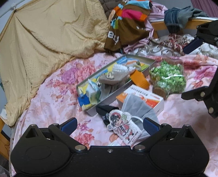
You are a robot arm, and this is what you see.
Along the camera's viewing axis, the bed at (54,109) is 44.5 cm out.
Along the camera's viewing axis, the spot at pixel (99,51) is 72.6 cm out.
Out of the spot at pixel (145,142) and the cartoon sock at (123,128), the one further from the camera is the cartoon sock at (123,128).
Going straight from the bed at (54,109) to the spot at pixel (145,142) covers 48.5 cm.
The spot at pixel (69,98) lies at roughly 45.7 cm from the camera.
